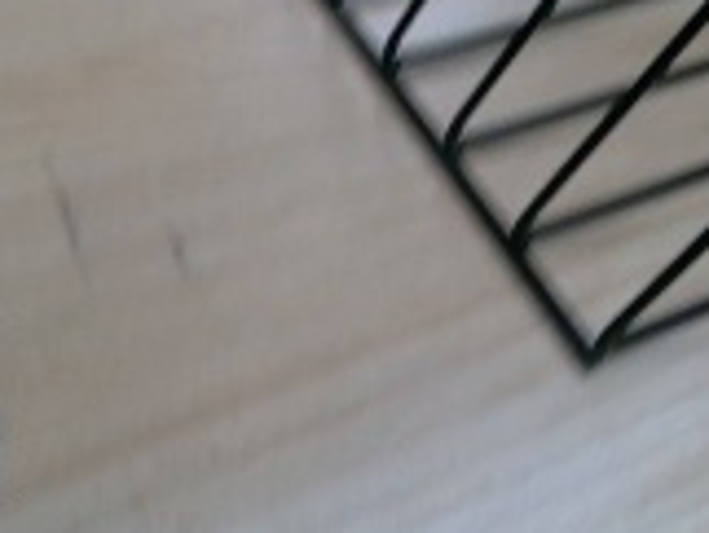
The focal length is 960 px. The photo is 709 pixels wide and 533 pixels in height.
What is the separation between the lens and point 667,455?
7.85 inches

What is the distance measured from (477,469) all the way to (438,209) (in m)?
0.07

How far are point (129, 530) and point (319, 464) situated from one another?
39 mm

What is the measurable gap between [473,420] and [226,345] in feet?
0.18

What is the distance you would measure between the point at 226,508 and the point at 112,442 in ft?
0.09

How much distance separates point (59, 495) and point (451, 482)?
0.250 feet

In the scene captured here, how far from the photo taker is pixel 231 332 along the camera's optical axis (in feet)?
0.67

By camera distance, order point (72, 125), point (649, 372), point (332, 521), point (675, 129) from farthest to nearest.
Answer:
point (675, 129)
point (72, 125)
point (649, 372)
point (332, 521)

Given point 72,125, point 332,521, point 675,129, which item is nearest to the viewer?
point 332,521

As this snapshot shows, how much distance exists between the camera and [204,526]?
0.590 feet

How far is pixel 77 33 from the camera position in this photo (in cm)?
25.2

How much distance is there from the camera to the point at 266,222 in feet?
0.73

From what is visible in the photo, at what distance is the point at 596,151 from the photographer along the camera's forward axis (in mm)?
246

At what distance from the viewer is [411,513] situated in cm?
18.6

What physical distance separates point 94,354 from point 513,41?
132 mm

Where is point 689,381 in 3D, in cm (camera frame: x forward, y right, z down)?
(21.1, 7.2, 2.5)

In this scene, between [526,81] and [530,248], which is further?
[526,81]

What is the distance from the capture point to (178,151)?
0.23 m

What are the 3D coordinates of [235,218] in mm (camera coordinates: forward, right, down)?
(222, -28, -11)

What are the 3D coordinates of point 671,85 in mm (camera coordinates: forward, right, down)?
(263, 85, -49)

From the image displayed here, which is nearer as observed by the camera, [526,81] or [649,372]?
[649,372]

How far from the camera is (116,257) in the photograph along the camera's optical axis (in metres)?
0.21

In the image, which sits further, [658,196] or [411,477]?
[658,196]
